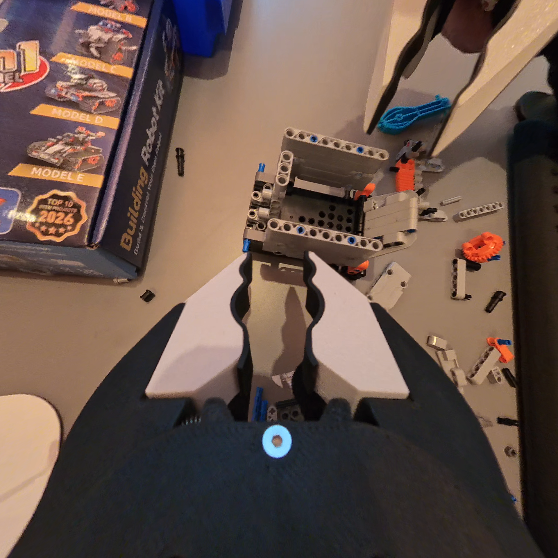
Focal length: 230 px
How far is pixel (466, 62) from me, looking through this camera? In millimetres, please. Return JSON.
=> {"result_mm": 288}
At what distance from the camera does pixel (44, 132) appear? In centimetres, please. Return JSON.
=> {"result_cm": 14.3}
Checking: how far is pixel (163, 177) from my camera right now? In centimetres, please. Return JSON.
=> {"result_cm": 21.1}
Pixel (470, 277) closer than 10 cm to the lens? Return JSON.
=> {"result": false}
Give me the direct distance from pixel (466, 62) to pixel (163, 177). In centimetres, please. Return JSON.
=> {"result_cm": 38.6}
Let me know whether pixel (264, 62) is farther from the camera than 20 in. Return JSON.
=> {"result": false}
